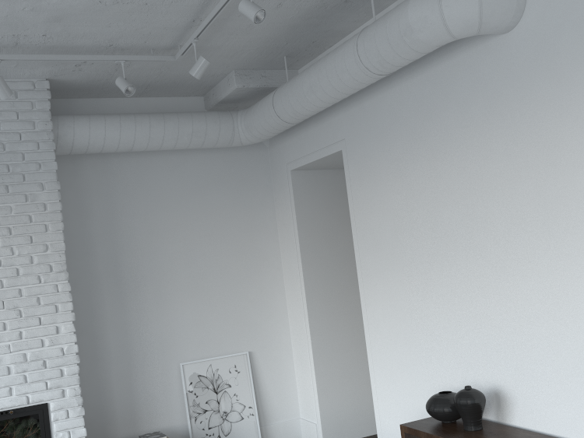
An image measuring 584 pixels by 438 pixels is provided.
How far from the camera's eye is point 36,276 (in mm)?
4960

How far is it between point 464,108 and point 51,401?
348cm

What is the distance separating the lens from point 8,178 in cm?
495

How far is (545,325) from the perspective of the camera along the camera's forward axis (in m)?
3.54

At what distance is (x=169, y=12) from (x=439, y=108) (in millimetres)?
1717

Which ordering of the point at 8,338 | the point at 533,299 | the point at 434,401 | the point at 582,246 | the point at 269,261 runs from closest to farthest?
the point at 582,246
the point at 533,299
the point at 434,401
the point at 8,338
the point at 269,261

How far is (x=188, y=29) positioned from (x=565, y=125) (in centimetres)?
242

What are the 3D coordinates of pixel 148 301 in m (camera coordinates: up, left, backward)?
(-0.71, 1.23, -5.87)

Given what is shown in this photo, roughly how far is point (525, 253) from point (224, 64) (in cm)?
282

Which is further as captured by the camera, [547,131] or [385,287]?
[385,287]

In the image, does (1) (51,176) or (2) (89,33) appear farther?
(1) (51,176)

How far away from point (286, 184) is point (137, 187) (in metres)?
1.31

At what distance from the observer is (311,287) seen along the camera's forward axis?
6.09 metres

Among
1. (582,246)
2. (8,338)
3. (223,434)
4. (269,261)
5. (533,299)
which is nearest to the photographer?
(582,246)

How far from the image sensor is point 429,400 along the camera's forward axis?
4021mm

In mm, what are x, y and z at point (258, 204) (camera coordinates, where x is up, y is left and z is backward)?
(136, 315, -6393)

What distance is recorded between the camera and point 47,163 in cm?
508

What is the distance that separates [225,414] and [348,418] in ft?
3.59

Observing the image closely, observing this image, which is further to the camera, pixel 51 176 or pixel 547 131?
pixel 51 176

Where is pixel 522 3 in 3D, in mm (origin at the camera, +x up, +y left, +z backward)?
(1068, -1139, -3487)

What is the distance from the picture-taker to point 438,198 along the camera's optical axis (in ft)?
14.0

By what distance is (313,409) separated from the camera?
6.10m

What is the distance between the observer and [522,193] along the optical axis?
3619 mm
